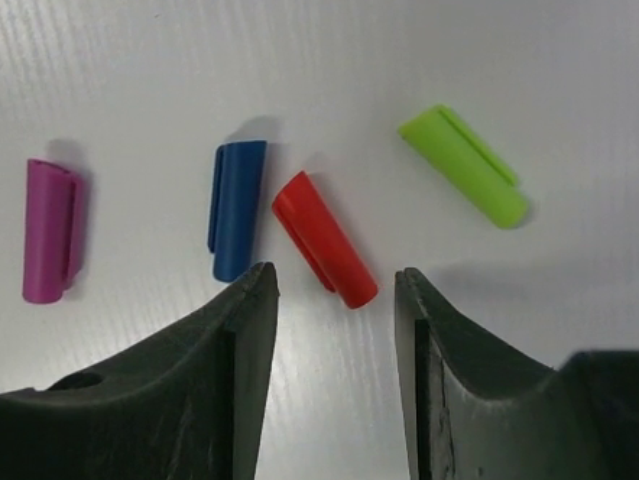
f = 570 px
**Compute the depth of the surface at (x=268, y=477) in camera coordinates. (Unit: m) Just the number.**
0.190

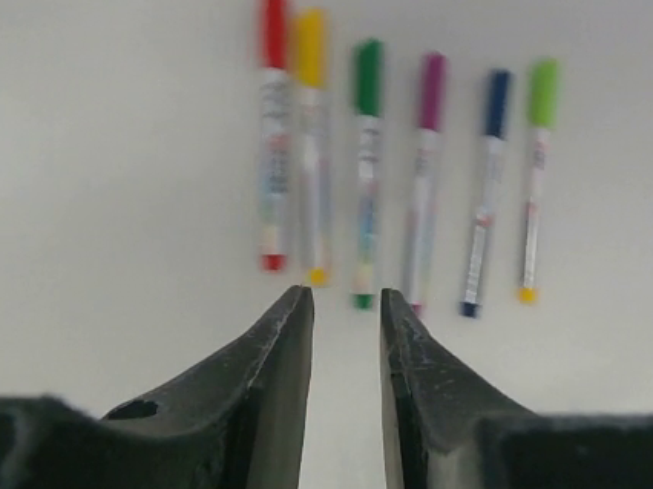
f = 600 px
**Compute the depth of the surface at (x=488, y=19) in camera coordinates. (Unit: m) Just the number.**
0.335

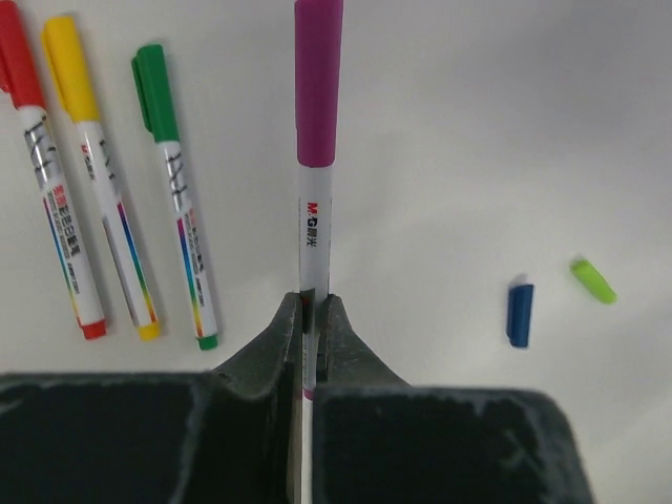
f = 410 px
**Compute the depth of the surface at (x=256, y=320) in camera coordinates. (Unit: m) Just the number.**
0.213

